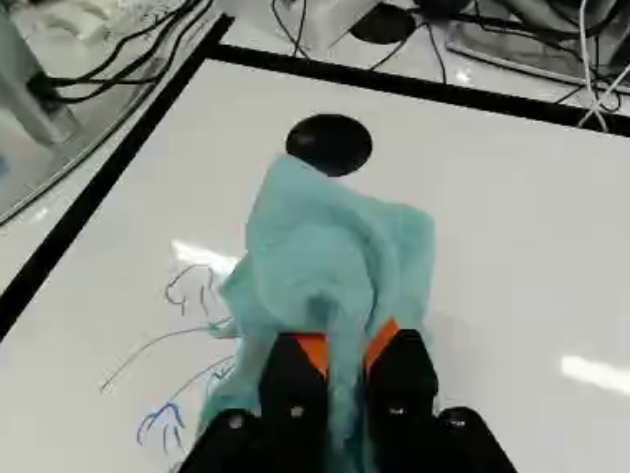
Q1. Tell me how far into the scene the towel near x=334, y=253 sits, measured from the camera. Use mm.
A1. 147 mm.

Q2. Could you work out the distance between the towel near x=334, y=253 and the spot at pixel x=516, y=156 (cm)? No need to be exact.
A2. 33 cm.

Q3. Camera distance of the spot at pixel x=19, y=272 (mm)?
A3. 413 mm.

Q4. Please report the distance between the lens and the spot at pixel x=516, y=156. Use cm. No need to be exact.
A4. 39 cm.

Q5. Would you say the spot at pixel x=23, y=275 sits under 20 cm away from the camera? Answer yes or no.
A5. No.

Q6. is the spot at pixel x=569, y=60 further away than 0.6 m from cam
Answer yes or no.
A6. No.

